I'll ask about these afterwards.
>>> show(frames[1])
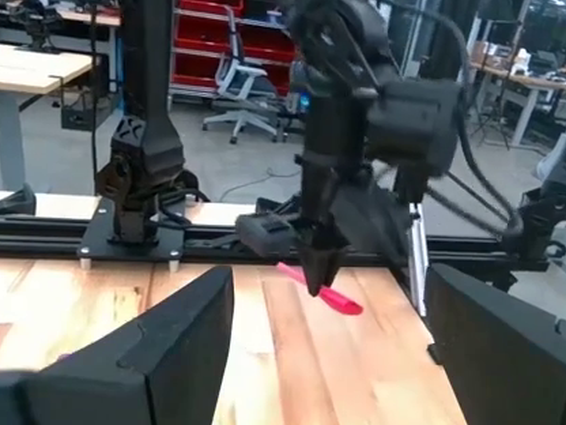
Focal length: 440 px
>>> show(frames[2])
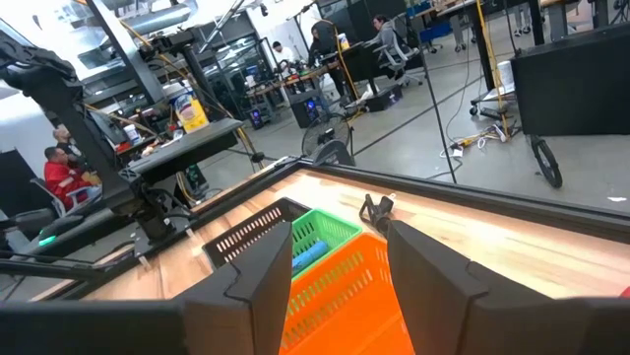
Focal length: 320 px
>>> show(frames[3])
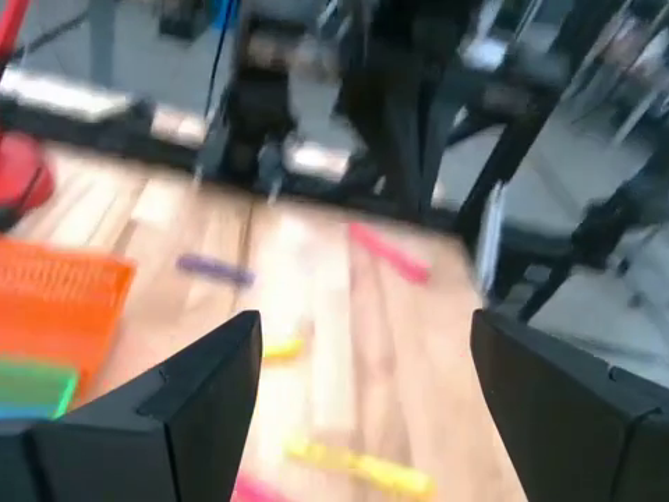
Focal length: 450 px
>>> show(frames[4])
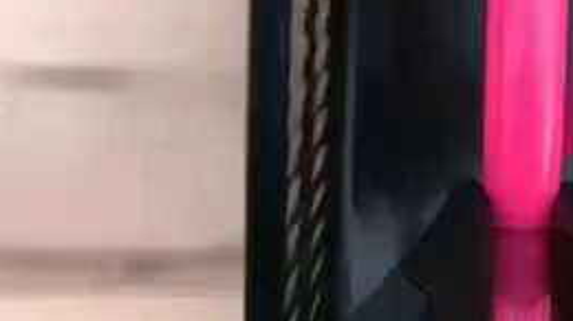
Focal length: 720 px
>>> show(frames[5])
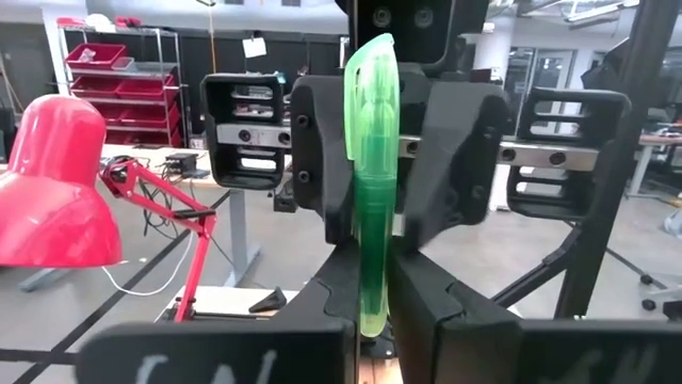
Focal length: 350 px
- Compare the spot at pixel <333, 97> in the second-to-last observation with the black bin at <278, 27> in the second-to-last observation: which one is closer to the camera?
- That would be the black bin at <278, 27> in the second-to-last observation.
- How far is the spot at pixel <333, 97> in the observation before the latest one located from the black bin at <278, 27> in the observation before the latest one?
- Roughly 4.7 cm in a straight line.
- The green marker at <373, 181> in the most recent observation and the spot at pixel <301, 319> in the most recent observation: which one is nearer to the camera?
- The closer one is the spot at pixel <301, 319> in the most recent observation.
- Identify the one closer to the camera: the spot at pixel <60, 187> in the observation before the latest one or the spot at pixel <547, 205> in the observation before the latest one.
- That's the spot at pixel <547, 205> in the observation before the latest one.
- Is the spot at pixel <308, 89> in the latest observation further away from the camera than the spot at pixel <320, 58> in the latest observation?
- no
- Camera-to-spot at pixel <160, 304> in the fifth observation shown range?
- Estimated at 207.1 cm.
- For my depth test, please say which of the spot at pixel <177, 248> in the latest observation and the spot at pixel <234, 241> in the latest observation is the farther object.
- The spot at pixel <177, 248> in the latest observation, it's more distant.
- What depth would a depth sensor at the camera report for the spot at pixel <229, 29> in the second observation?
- Close to 485.9 cm.
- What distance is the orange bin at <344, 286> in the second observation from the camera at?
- 33.2 cm.
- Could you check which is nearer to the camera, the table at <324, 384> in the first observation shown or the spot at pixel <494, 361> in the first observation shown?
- I'd say the spot at pixel <494, 361> in the first observation shown.
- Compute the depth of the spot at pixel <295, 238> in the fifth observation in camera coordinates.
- The spot at pixel <295, 238> in the fifth observation sits about 287.3 cm away.
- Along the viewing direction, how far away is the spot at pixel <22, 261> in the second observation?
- It's 59.6 cm away.
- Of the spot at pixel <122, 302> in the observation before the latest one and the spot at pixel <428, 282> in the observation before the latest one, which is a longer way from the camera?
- It would be the spot at pixel <122, 302> in the observation before the latest one.
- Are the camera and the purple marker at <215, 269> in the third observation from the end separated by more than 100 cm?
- no
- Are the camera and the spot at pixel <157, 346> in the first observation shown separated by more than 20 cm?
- no
